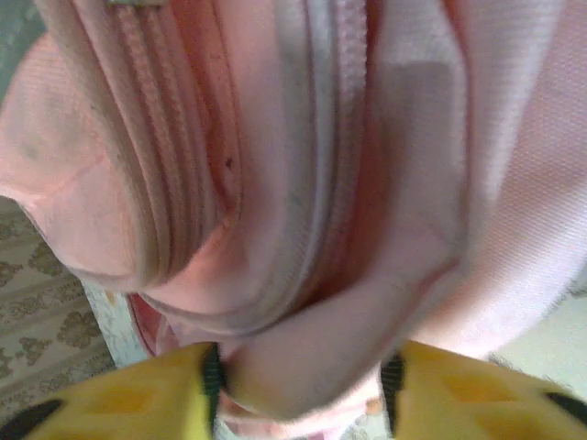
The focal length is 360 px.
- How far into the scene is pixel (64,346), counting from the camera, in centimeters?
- In camera coordinates, pixel (64,346) has a depth of 61.1 centimeters.
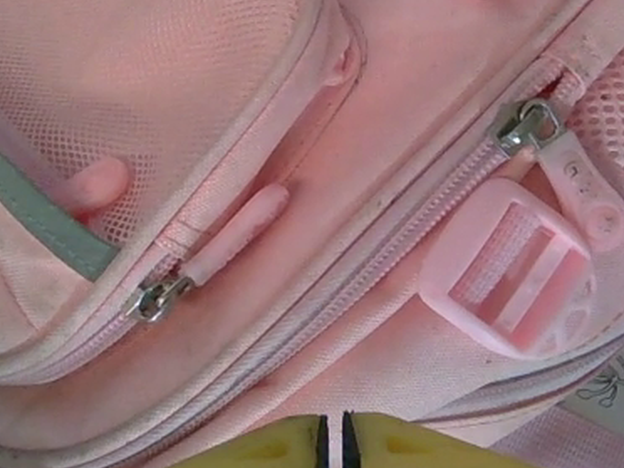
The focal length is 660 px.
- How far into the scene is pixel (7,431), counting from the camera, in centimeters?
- In camera coordinates, pixel (7,431) has a depth of 17.7 centimeters.
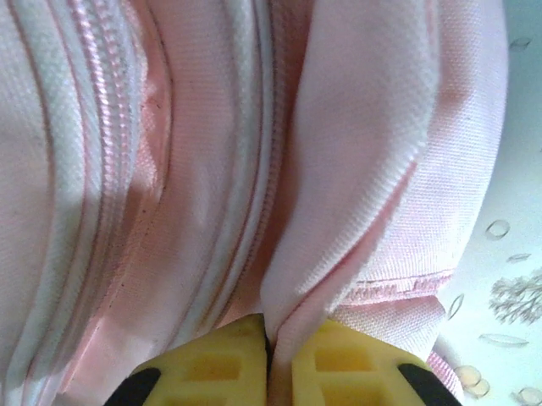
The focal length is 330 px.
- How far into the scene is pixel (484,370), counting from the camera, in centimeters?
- In camera coordinates, pixel (484,370) has a depth of 12.4 centimeters.
